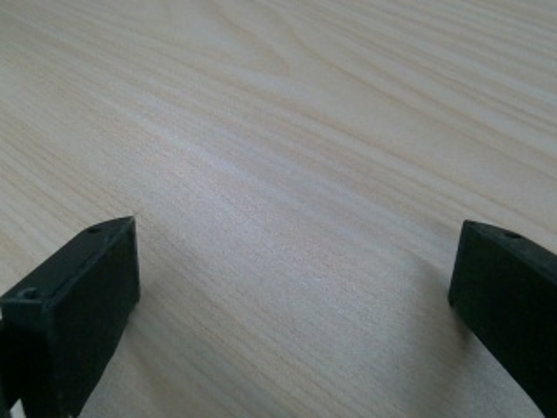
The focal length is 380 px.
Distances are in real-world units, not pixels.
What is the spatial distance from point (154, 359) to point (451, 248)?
87 millimetres

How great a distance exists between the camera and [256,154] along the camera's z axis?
0.124 m

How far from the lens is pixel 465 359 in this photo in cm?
9.6

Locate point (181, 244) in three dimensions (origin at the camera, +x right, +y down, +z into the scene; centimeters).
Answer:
(-2.8, 1.0, 10.7)

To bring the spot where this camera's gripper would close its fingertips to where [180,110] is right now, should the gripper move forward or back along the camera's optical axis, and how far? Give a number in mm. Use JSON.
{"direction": "forward", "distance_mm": 19}

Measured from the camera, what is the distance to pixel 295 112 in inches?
5.25

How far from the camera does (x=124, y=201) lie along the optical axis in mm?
113

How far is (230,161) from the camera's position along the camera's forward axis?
0.122m

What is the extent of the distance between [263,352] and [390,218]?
0.054 m

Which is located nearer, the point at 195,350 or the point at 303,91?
the point at 195,350

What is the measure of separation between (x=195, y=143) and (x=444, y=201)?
8.1cm

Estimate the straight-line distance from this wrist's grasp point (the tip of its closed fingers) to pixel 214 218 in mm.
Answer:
22

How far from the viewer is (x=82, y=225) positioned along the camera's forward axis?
0.357ft

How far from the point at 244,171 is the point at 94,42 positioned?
88 millimetres

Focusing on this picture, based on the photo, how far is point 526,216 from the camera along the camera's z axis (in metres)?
0.117

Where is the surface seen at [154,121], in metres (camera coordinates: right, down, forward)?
(-0.043, -0.031, 0.129)

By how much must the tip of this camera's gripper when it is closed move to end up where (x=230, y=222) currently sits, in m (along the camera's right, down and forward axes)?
(-0.017, -0.003, -0.001)

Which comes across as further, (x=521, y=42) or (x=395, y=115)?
(x=521, y=42)

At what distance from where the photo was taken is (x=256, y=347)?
0.095 metres

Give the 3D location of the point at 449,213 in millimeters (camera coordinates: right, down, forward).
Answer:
(51, 1, 117)

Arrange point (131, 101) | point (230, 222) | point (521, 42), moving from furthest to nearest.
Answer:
point (521, 42) > point (131, 101) > point (230, 222)

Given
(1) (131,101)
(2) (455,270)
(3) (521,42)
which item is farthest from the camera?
(3) (521,42)

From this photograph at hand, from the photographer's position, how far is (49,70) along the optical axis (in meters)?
0.139

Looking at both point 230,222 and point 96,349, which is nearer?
point 96,349

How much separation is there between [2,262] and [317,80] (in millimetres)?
118

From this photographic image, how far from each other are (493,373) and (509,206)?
5.1 cm

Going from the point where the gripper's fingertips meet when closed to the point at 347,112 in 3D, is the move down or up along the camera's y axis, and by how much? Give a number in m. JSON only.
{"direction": "up", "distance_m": 0.040}
